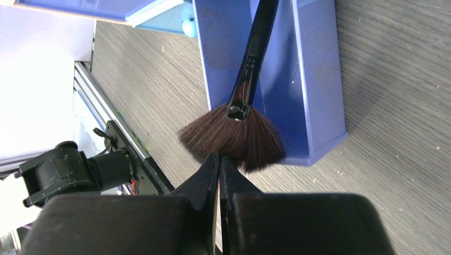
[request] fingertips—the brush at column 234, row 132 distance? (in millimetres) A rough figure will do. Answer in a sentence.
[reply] The fingertips are 20 mm from the brush at column 234, row 132.
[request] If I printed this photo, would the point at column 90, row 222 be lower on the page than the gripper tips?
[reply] Yes.
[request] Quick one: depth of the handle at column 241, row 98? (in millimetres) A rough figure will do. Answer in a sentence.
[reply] I'd say 148 mm.
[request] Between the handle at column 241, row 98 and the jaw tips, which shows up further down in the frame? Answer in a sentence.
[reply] The jaw tips are further down in the frame.
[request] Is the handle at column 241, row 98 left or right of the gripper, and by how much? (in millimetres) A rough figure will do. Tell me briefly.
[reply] Roughly 15 mm to the right.
